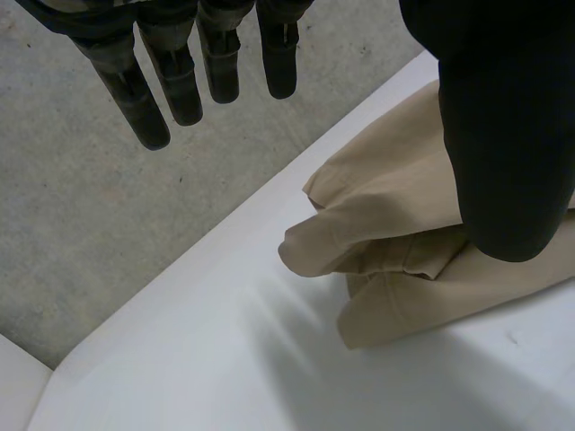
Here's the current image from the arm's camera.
Which object has the greater depth, the spot at pixel [13, 63] or the spot at pixel [250, 53]?
A: the spot at pixel [250, 53]
B: the spot at pixel [13, 63]
Answer:
A
Depth to the spot at pixel [13, 294], please.
A: 116 centimeters
B: 54 centimeters
Answer:
B
Does the spot at pixel [112, 290] appear deeper in the image than the spot at pixel [223, 297]?
A: No
B: Yes
Answer:
B
Which is closest to the camera between the spot at pixel [216, 180] and the spot at pixel [216, 321]?
A: the spot at pixel [216, 321]
B: the spot at pixel [216, 180]
Answer:
A
How far are the spot at pixel [13, 63] and the spot at pixel [250, 53] from each other?
A: 13 centimeters
B: 21 centimeters
C: 34 centimeters
D: 8 centimeters
Answer:
C
What distance is there between the spot at pixel [223, 297] and the spot at pixel [13, 294]?
A: 39 centimeters
B: 69 centimeters
Answer:
A
